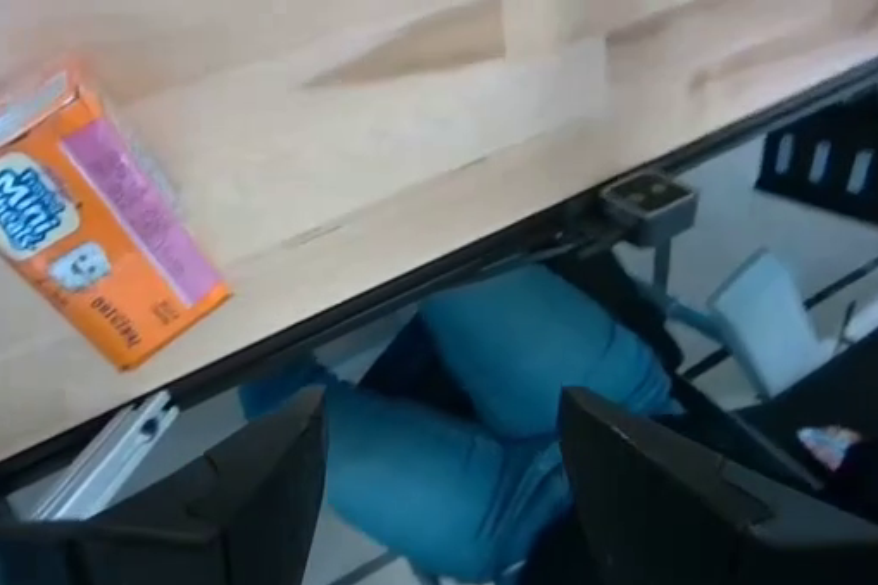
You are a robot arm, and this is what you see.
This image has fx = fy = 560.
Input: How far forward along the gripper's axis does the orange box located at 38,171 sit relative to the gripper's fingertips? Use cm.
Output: Roughly 4.4 centimetres ahead of the tips.
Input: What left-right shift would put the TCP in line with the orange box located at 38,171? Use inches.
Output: Looks like 3.9 inches left.
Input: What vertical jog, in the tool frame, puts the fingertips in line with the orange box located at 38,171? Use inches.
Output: It's 1.7 inches up in the gripper's frame.
